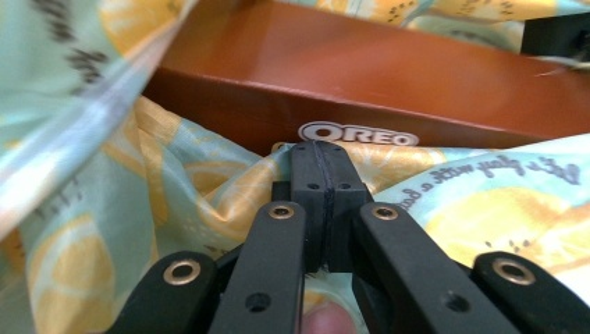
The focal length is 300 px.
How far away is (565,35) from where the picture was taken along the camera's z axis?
127mm

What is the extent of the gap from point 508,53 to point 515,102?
23 millimetres

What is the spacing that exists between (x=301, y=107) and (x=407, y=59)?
0.043m

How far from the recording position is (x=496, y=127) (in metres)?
0.121

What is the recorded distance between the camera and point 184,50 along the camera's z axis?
0.326 feet

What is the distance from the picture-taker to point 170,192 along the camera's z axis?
0.307ft

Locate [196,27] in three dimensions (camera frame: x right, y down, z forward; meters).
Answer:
(-0.034, -0.049, 0.105)

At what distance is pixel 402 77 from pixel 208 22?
73 mm

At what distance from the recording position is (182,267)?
6.2 centimetres

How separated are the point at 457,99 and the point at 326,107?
54mm

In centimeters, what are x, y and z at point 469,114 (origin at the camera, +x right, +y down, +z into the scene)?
(7.1, -2.1, 12.0)

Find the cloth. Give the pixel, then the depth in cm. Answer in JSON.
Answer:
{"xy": [249, 191], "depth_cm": 10.1}

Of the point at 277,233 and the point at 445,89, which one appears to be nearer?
the point at 277,233

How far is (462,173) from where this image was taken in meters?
0.103

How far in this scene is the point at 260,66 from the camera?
0.331ft

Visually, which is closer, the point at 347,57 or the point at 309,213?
the point at 309,213

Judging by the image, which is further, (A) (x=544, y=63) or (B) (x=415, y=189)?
(A) (x=544, y=63)

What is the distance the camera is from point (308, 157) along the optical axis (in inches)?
3.88

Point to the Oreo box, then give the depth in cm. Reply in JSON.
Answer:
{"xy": [362, 84], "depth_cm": 11.5}
